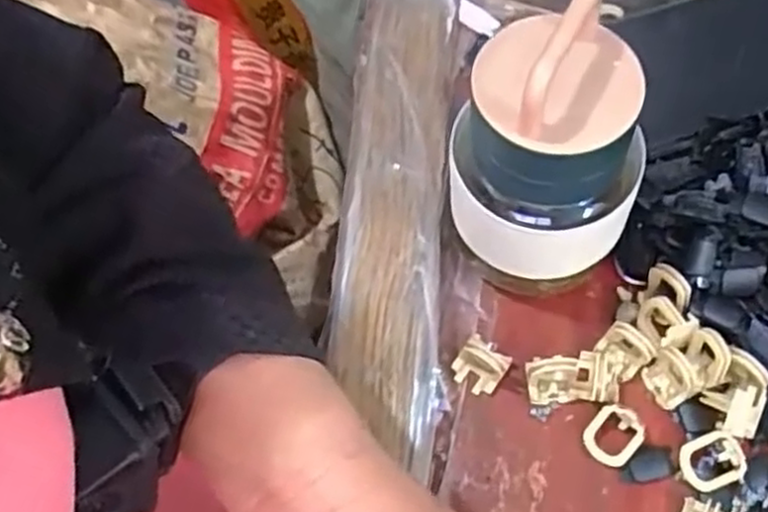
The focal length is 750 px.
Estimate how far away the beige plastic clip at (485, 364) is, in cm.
32.3
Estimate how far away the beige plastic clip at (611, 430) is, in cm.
31.8
